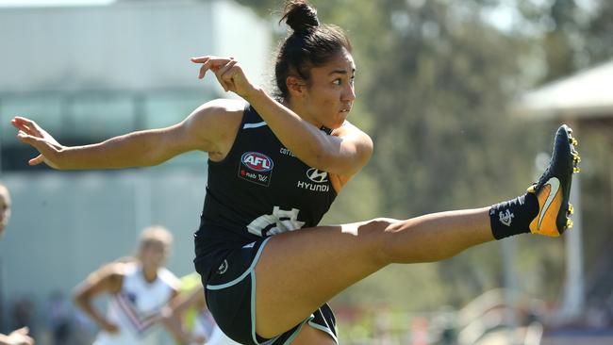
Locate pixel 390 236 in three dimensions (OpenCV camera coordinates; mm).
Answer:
(361, 272, 10430)

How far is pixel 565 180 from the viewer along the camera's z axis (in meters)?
10.3

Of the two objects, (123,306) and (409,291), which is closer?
(123,306)

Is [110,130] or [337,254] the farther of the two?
[110,130]

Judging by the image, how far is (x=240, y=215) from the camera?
1118 cm

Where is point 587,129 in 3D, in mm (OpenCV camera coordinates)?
(5472, -837, 47531)

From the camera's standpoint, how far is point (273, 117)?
33.4ft

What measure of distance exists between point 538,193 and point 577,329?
27.0m

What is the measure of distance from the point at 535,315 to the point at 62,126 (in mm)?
8025

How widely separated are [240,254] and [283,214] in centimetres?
33

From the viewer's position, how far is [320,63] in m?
11.1

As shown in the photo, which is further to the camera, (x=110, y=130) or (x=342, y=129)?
(x=110, y=130)

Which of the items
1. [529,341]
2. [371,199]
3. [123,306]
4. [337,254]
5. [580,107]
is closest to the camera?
[337,254]

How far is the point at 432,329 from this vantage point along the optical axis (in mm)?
43250

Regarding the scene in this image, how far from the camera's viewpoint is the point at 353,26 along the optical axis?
241 ft

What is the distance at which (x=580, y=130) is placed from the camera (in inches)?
1863

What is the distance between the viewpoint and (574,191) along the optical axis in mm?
47281

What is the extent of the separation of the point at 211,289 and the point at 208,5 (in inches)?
1032

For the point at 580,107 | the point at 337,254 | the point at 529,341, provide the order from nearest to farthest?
the point at 337,254 → the point at 529,341 → the point at 580,107

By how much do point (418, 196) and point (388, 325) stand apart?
108 ft

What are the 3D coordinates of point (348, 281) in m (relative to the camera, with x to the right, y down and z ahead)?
(0.19, 0.48, 10.80)

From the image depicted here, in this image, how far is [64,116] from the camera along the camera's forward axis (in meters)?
38.5

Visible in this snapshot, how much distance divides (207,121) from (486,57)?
69380mm
